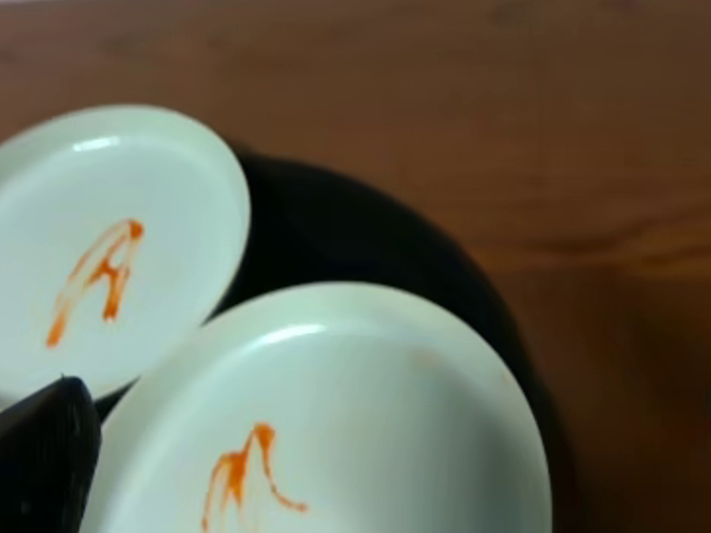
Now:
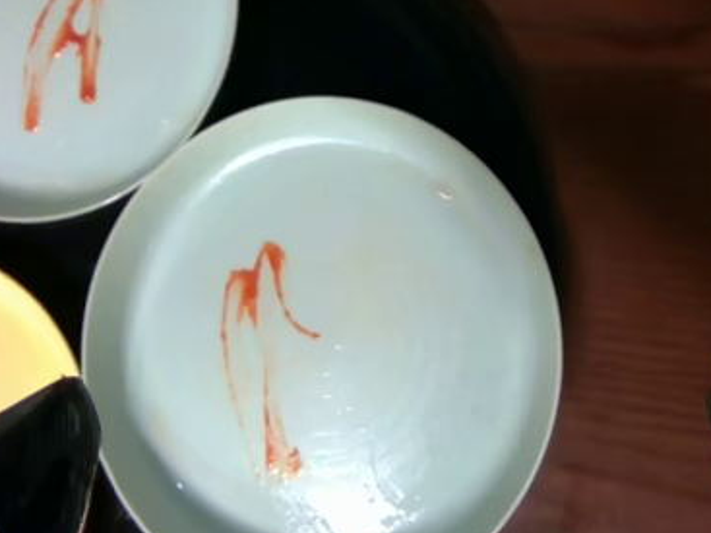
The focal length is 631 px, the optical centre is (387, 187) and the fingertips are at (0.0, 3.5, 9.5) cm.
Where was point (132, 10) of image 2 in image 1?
[161, 249]
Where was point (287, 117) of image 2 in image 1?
[287, 305]
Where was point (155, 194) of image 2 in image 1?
[156, 383]
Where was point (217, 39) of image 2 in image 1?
[228, 266]
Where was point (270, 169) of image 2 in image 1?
[266, 359]
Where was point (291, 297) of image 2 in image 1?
[279, 473]
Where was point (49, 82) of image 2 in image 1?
[78, 306]
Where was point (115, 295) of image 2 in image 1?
[104, 483]
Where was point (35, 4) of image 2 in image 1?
[81, 248]
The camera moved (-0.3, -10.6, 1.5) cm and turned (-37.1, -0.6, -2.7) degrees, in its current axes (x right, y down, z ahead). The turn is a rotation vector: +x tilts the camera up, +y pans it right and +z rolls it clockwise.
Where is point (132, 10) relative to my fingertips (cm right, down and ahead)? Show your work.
Same point in image 1: (161, 249)
Lens distortion: small
Corrected for the turn = (161, 249) rotated by (37.1, 0.6, 2.7) degrees = (138, -212)
Shift in y = -212 − 10 = -222 px
Pixels from centre = -212 − 187 = -399 px
Depth = (focal length × move down − pixels from centre × move ahead) ÷ shift = (631 × (-10.6) − (-399) × 1.5) ÷ (-222) = (-6688.6 − (-598.5)) ÷ (-222) = -6090.1 ÷ (-222) = 27.4 cm
Right of the camera = (x − centre x) × depth ÷ focal length = (132 − 387) × 27.4 ÷ 631 = -11.1 cm
Down from the camera = (y − centre y) × depth ÷ focal length = (10 − 187) × 27.4 ÷ 631 = -7.7 cm
Offset = (right, down, depth) − fingertips = (-11.1, -7.7, 27.4) − (0.0, 3.5, 9.5) = (-11.1, -11.2, 17.9) cm
If I closed now, would that point be between the fingertips? no
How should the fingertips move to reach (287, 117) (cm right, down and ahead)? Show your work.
Same point in image 1: (287, 305)
Lens distortion: small
Corrected for the turn = (287, 305) rotated by (37.1, 0.6, 2.7) degrees = (289, -133)
Shift in y = -133 − 117 = -250 px
Pixels from centre = -133 − 187 = -320 px
Depth = (focal length × move down − pixels from centre × move ahead) ÷ shift = (631 × (-10.6) − (-320) × 1.5) ÷ (-250) = (-6688.6 − (-480)) ÷ (-250) = -6208.6 ÷ (-250) = 24.8 cm
Right of the camera = (x − centre x) × depth ÷ focal length = (287 − 387) × 24.8 ÷ 631 = -3.9 cm
Down from the camera = (y − centre y) × depth ÷ focal length = (117 − 187) × 24.8 ÷ 631 = -2.8 cm
Offset = (right, down, depth) − fingertips = (-3.9, -2.8, 24.8) − (0.0, 3.5, 9.5) = (-3.9, -6.3, 15.3) cm
If I closed now, would that point be between the fingertips? no
